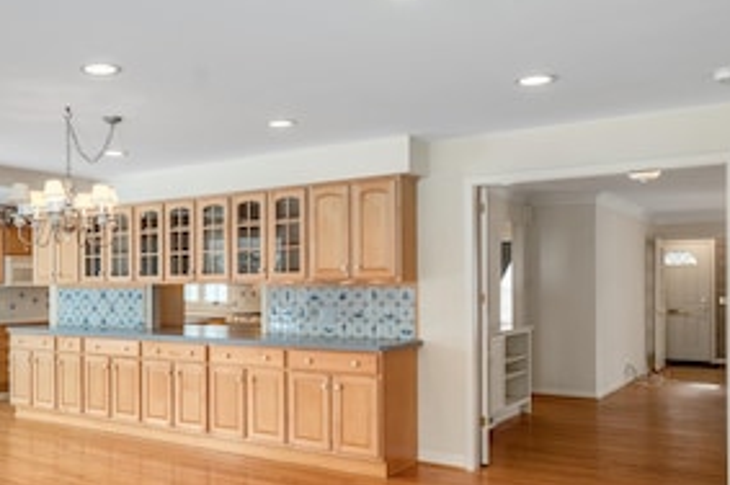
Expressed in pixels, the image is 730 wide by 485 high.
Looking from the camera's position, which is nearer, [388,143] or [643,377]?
[388,143]

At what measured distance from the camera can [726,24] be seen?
3423mm

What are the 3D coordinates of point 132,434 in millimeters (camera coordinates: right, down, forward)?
(-2073, 1716, 6275)

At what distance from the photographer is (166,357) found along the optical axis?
20.0 feet

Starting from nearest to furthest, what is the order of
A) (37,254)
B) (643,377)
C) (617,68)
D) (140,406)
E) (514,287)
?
(617,68), (140,406), (37,254), (514,287), (643,377)

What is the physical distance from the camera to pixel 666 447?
6498 mm

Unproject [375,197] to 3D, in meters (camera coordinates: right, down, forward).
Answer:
(0.04, -0.32, 5.57)

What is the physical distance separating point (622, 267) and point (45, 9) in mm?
9237

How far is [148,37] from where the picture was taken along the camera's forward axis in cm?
310

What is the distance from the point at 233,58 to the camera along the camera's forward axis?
11.4 feet

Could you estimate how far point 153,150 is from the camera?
5.70 meters

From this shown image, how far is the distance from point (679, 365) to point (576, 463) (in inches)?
317

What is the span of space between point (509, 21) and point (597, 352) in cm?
671

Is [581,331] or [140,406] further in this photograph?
[581,331]

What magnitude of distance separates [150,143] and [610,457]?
4.23 metres

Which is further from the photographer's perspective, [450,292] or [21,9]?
[450,292]

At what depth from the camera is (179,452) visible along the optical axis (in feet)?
18.6

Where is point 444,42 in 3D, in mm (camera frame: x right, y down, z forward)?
(315, -863, 3415)

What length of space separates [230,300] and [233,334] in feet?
5.81

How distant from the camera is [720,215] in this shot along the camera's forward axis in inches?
478

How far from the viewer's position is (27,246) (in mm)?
9074

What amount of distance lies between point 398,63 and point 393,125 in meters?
1.39

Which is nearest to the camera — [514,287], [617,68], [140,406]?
[617,68]
